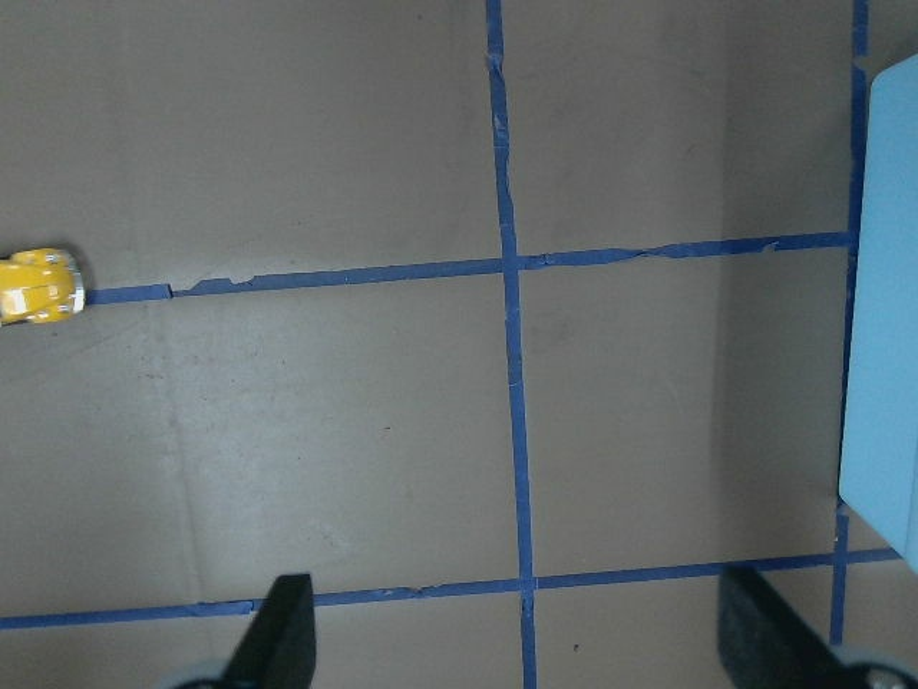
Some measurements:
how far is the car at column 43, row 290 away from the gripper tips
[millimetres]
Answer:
approximately 401 millimetres
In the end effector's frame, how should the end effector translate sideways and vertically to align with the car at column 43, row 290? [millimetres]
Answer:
left by 283 millimetres, then up by 62 millimetres
